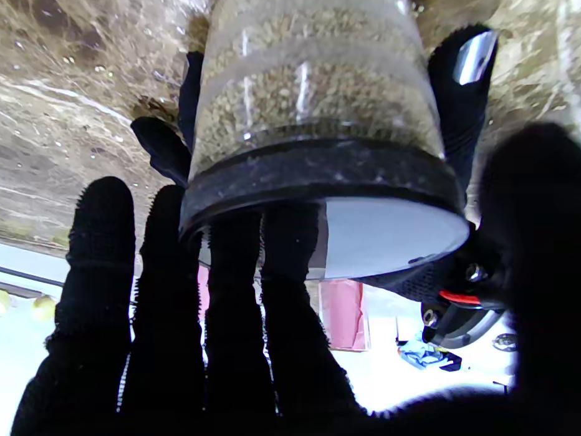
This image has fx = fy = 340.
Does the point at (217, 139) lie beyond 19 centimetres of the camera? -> No.
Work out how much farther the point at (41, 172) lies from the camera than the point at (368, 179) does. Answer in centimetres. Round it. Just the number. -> 17
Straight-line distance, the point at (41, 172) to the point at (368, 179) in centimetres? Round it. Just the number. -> 27
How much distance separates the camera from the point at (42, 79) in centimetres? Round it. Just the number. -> 16
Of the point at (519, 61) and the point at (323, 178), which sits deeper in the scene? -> point at (519, 61)
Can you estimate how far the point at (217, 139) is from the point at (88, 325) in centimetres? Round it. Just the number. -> 6
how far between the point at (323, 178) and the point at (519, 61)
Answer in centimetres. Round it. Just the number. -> 14
